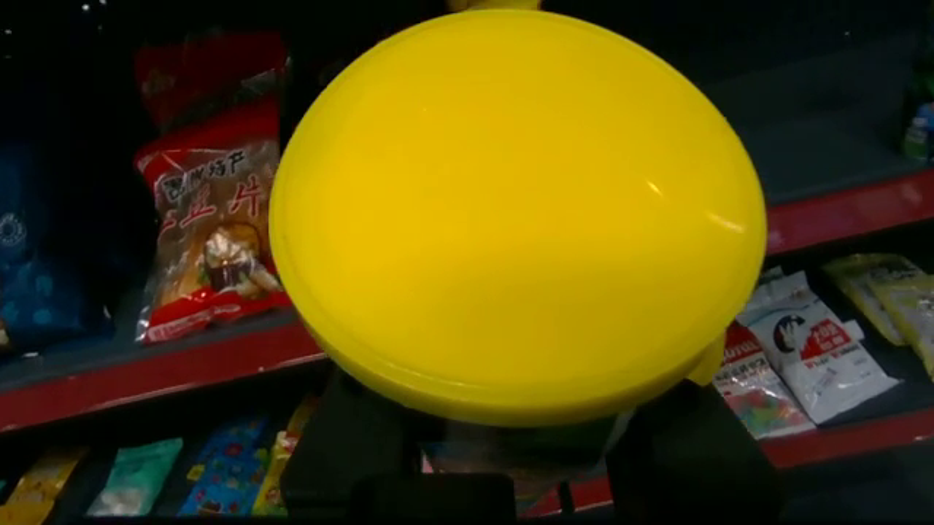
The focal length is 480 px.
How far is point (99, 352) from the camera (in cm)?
50.5
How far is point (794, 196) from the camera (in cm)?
41.3
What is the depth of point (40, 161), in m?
0.57
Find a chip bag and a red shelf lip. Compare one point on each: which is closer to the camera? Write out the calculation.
Chip bag: pixel (209, 165), depth ≈ 54.0 cm
Red shelf lip: pixel (264, 350), depth ≈ 46.8 cm
Depths: 46.8 < 54.0
Closer: red shelf lip
